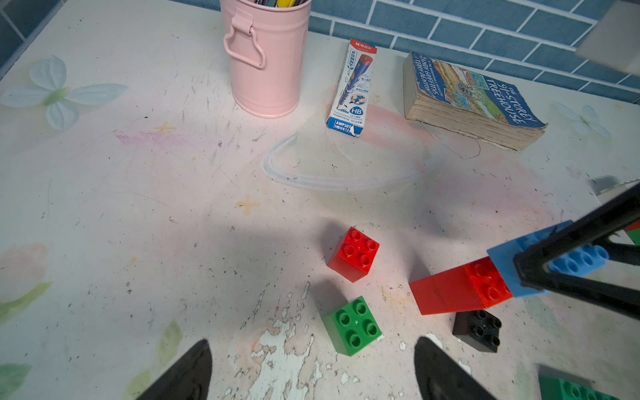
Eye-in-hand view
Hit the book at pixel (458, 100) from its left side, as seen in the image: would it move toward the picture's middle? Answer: no
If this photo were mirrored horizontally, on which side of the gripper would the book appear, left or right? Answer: left
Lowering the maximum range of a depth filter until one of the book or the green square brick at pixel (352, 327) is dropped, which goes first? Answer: the book
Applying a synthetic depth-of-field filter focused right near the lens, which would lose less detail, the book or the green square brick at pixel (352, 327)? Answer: the green square brick
